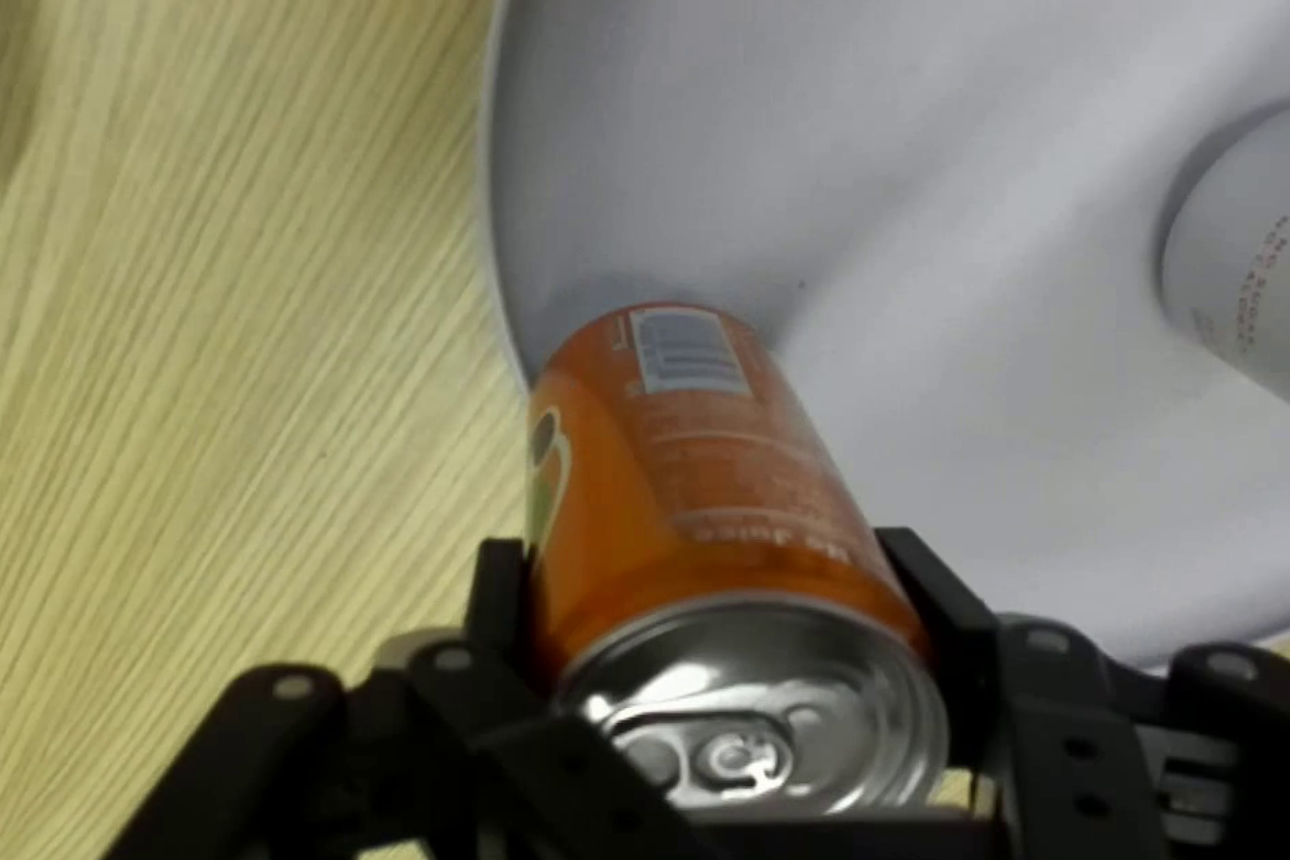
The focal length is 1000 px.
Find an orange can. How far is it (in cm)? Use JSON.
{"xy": [730, 645], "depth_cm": 12.7}
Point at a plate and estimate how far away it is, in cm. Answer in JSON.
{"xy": [882, 173], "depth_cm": 21.4}
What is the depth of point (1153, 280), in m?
0.224
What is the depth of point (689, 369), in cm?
17.5
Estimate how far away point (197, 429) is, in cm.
25.6
